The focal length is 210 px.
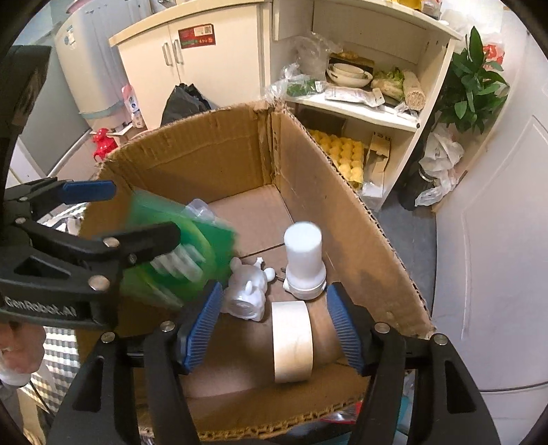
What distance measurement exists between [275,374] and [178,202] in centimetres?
26.1

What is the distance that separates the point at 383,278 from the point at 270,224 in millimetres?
192

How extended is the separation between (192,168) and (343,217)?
19.8 centimetres

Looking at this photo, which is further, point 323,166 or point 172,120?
point 172,120

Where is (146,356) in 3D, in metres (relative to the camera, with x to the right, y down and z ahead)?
(-0.042, 0.044, 0.051)

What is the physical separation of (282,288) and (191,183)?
0.611 ft

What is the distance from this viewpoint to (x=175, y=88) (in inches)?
22.79

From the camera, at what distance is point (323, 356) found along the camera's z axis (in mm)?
205

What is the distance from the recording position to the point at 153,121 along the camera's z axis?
85.2 centimetres

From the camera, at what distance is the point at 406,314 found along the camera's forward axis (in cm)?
11.3

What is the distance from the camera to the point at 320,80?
574 millimetres

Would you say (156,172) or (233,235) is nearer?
(233,235)

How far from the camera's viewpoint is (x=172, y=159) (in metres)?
0.237

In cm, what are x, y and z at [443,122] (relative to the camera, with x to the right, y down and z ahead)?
(58.4, -35.5, 51.2)

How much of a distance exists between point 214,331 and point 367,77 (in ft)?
2.806

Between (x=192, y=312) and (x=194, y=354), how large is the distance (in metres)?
0.019

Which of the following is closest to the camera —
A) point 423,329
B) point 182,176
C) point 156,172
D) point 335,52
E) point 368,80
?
point 423,329

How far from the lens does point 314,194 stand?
210 mm

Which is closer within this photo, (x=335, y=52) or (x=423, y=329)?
(x=423, y=329)

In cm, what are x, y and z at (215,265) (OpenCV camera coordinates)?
(-4.9, 3.6, 17.2)

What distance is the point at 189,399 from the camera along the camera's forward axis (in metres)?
0.173

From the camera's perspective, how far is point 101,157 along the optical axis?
0.803 metres

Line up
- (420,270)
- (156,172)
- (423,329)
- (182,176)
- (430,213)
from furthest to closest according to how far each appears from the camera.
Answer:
1. (430,213)
2. (420,270)
3. (182,176)
4. (156,172)
5. (423,329)
